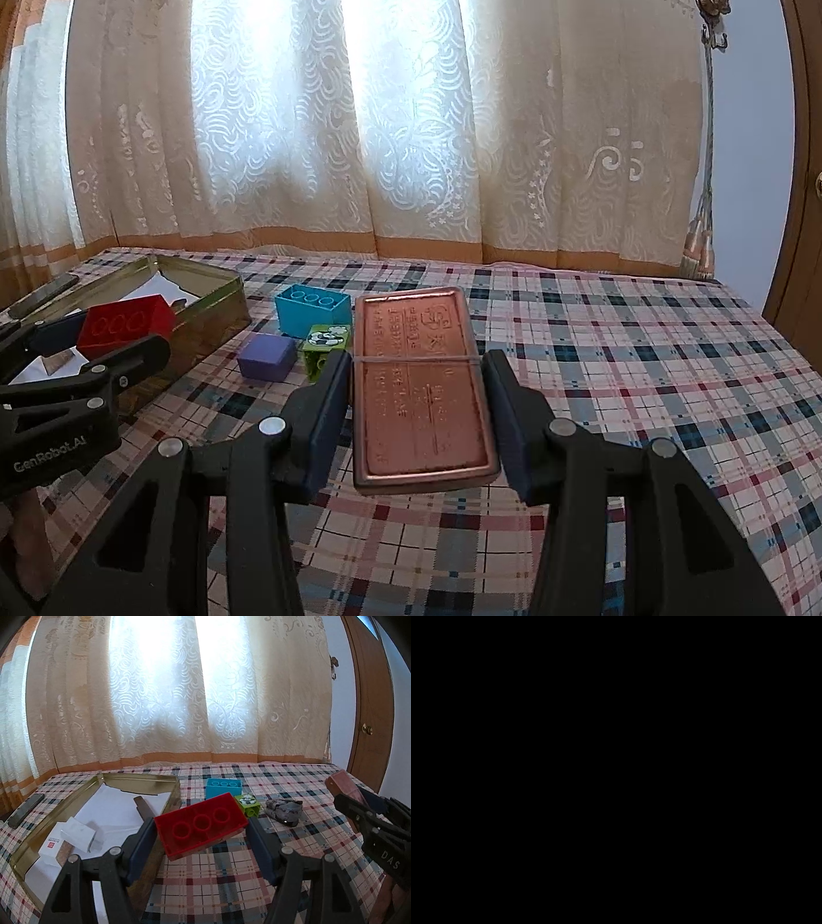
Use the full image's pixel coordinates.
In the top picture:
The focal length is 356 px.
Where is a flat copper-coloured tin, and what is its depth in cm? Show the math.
Location: (421, 388)
Edge pixels: (353, 396), (484, 386)
Apparent size = sqrt((484 - 353)^2 + (396 - 386)^2) = 131 px
Actual size ≈ 4.0 cm
Distance from the camera = focal length * actual size / apparent size = 356 * 4.0 / 131 = 10.9 cm
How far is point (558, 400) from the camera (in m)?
0.23
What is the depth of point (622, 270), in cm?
43.6
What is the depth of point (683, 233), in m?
0.40
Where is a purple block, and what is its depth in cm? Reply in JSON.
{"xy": [266, 355], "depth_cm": 25.5}
